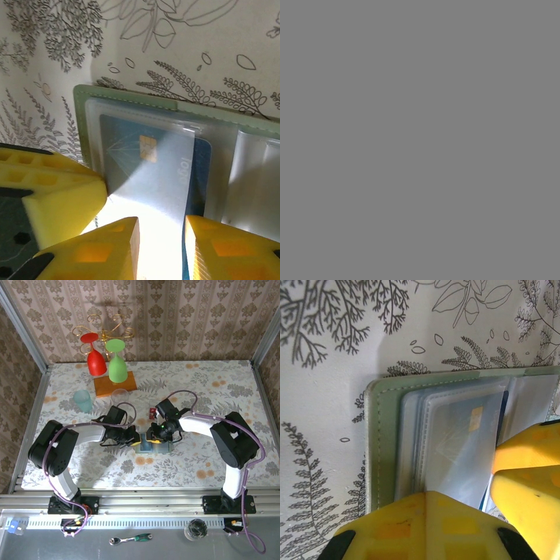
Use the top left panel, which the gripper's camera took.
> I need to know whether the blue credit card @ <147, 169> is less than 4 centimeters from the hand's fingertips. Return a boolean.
true
